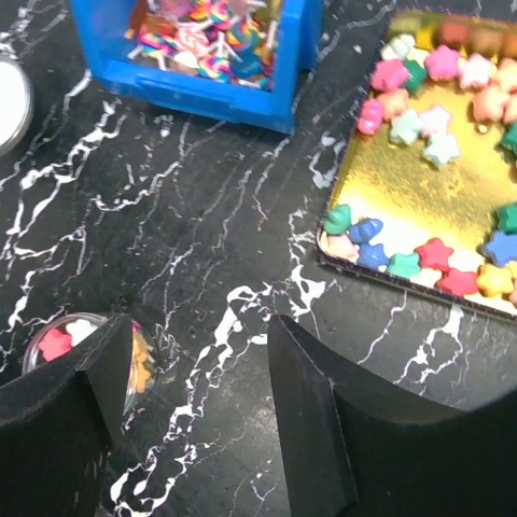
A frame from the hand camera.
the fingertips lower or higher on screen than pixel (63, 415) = higher
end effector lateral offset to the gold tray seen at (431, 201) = 16.3 cm right
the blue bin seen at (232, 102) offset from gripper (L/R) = 2.3 cm right
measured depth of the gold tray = 32.7 cm
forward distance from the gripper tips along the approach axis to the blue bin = 20.7 cm
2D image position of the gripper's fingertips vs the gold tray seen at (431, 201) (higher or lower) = lower
